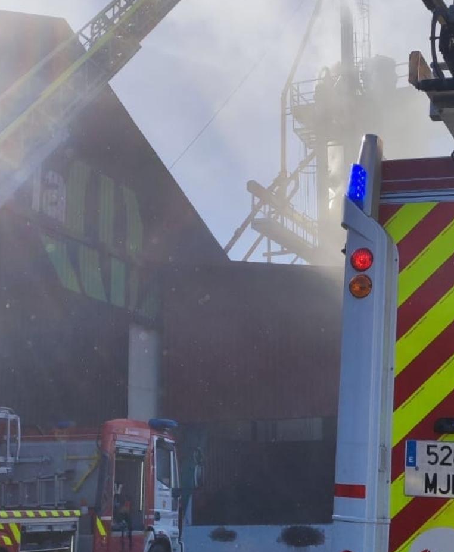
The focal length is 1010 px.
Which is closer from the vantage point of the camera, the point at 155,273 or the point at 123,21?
the point at 123,21

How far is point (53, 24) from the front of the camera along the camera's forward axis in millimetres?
21259

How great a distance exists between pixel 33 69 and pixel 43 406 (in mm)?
7032

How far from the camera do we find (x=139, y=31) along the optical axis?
22.6 meters

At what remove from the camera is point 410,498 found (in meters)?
4.37

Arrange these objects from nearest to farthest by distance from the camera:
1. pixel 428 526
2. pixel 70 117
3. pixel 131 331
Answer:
pixel 428 526, pixel 70 117, pixel 131 331

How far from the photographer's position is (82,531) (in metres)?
13.2

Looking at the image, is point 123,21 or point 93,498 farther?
point 123,21

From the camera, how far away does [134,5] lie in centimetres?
2239

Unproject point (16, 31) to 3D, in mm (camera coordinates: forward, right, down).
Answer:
(20837, -4216, -4924)

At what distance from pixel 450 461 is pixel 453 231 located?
3.43 ft

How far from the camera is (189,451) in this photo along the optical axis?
89.4 feet

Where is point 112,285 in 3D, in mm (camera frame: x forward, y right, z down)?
(25359, -2840, 238)

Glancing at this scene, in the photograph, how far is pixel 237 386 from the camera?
91.1 feet

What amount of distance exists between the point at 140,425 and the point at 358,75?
27159 millimetres

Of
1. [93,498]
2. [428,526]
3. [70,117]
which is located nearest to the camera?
[428,526]

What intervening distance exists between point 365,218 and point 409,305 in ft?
1.46

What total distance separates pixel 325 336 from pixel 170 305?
4.43 metres

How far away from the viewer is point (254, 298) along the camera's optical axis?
28.3 m

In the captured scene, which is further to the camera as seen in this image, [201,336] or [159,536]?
[201,336]

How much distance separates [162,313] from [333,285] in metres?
4.91

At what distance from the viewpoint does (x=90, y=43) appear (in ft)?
70.5

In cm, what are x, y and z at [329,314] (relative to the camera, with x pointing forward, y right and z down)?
(2826, 290, 108)
